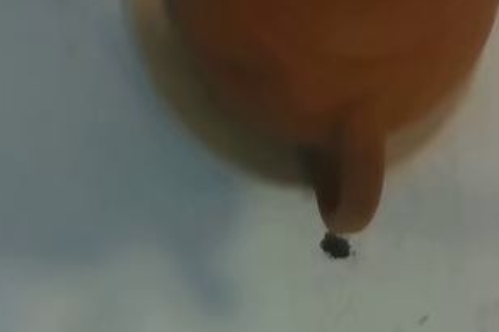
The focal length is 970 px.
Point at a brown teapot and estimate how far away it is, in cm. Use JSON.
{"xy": [332, 29], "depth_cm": 23.1}
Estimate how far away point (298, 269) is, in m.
0.303
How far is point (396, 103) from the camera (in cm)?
24.9
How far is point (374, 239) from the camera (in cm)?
30.7
